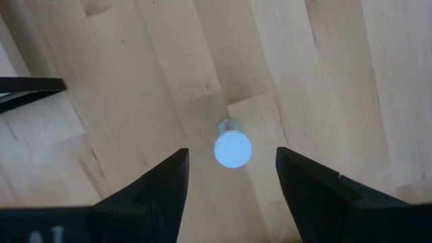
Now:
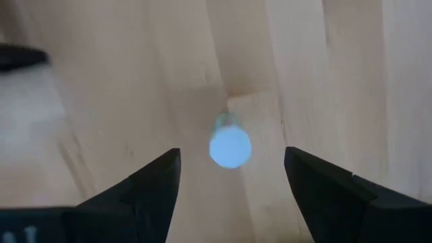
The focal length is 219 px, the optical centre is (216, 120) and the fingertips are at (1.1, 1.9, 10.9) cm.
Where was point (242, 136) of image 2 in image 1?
[243, 139]
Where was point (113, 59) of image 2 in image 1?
[122, 79]
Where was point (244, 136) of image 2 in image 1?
[245, 139]
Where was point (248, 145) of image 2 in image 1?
[249, 146]
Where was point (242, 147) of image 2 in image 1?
[244, 149]
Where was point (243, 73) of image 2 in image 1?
[240, 80]
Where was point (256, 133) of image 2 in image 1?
[257, 134]
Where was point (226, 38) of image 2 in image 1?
[221, 50]
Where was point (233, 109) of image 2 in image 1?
[234, 114]
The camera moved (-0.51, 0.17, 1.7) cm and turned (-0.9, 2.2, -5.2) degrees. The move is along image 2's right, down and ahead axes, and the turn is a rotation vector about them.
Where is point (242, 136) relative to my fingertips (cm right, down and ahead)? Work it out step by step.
Same point in image 1: (243, 139)
Lens distortion: small
Without the rotation = (243, 139) rotated by (0.9, -2.2, 5.2) degrees = (233, 137)
Disparity in x = 233 - 242 = -9 px, too small to triangulate
Estimated depth ≈ 13.2 cm
Right of the camera = (x - centre x) * depth / focal length = (242 - 216) * 13.2 / 219 = 1.6 cm
Down from the camera = (y - centre y) * depth / focal length = (136 - 120) * 13.2 / 219 = 1.0 cm
Offset = (right, down, depth) - fingertips = (1.6, 1.0, 13.2) - (1.1, 1.9, 10.9) = (0.5, -0.9, 2.3) cm
If I closed now, would that point be between the fingertips? no
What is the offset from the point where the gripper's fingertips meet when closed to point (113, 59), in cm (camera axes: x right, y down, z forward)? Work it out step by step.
Same point in image 1: (122, 79)
Lens distortion: small
Without the rotation = (122, 79) rotated by (0.9, -2.2, 5.2) degrees = (116, 66)
Disparity in y = 66 - 59 = 7 px, too small to triangulate
Estimated depth ≈ 18.3 cm
Right of the camera = (x - centre x) * depth / focal length = (113 - 216) * 18.3 / 219 = -8.6 cm
Down from the camera = (y - centre y) * depth / focal length = (59 - 120) * 18.3 / 219 = -5.1 cm
Offset = (right, down, depth) - fingertips = (-8.6, -5.1, 18.3) - (1.1, 1.9, 10.9) = (-9.7, -7.0, 7.4) cm
If I closed now, would that point be between the fingertips? no
